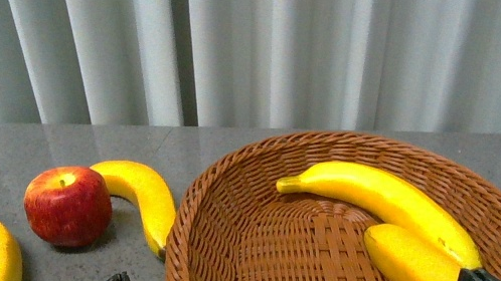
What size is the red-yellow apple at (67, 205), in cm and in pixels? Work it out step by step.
Actual size ≈ 7.2 cm
Endpoints: (67, 167), (67, 246)
Size in the image = 246 - 167 = 79 px
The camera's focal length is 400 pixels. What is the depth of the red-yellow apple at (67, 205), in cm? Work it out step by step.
Distance = focal length * actual size / size in the image = 400 * 7.2 / 79 = 36.5 cm
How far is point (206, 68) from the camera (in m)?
0.598
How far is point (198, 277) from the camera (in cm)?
26.6
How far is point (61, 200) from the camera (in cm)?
33.6
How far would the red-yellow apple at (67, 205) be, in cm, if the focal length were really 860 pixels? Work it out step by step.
Distance = focal length * actual size / size in the image = 860 * 7.2 / 79 = 78.4 cm
